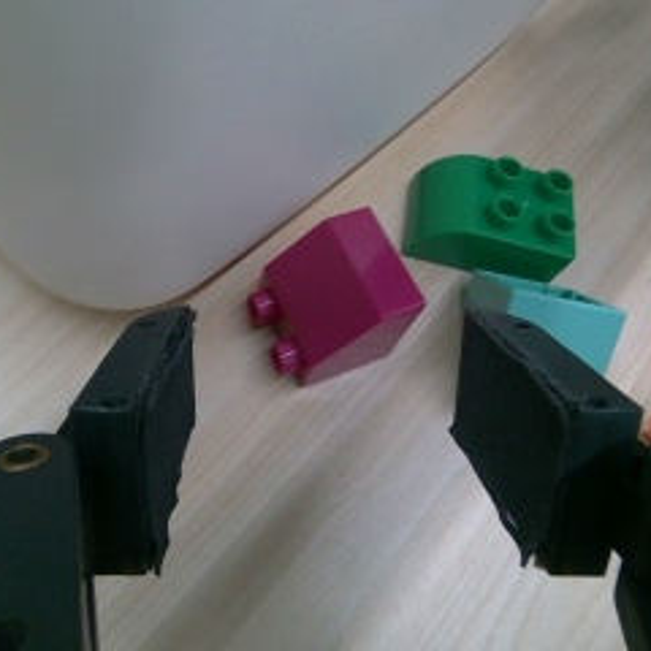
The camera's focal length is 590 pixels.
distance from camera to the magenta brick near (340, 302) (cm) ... 15
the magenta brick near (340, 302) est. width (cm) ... 4
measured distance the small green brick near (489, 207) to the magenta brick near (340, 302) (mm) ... 61
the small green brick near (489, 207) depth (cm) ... 17
